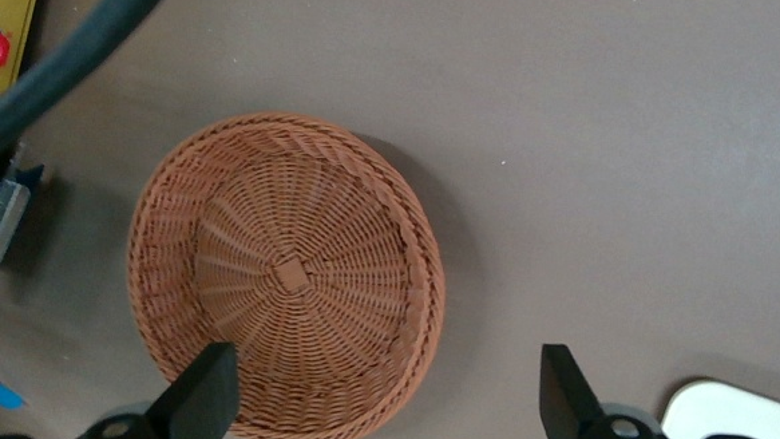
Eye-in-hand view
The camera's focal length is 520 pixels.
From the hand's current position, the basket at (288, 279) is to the left.
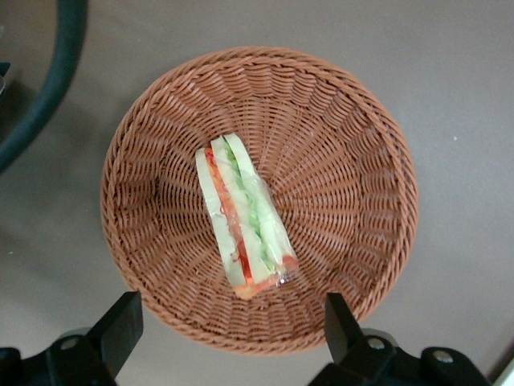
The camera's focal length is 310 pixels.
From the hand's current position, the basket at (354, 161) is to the right.
